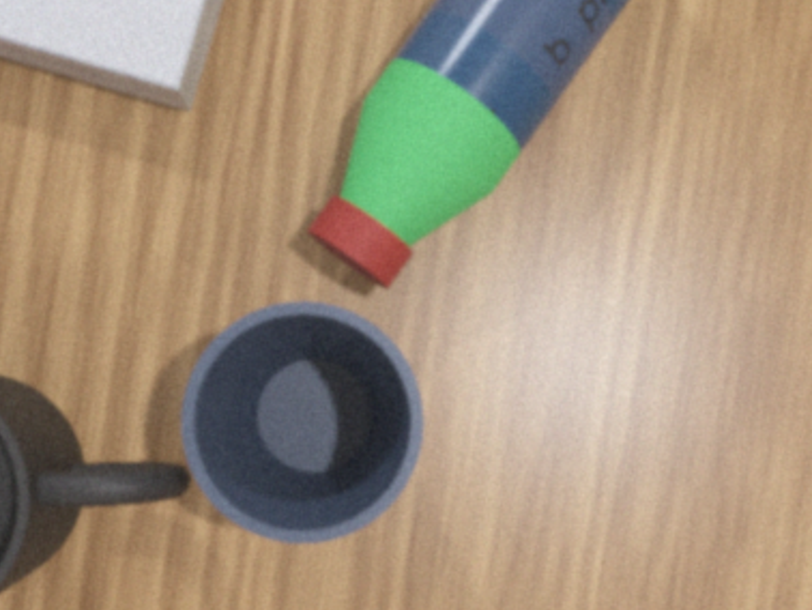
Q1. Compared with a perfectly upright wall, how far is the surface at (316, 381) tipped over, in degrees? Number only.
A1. 90

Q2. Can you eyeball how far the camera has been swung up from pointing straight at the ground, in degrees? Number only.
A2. 5

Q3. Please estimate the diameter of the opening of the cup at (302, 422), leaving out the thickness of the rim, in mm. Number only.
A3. 54

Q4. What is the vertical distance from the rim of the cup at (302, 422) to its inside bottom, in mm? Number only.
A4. 77

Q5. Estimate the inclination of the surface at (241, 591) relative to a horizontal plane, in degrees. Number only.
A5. 0

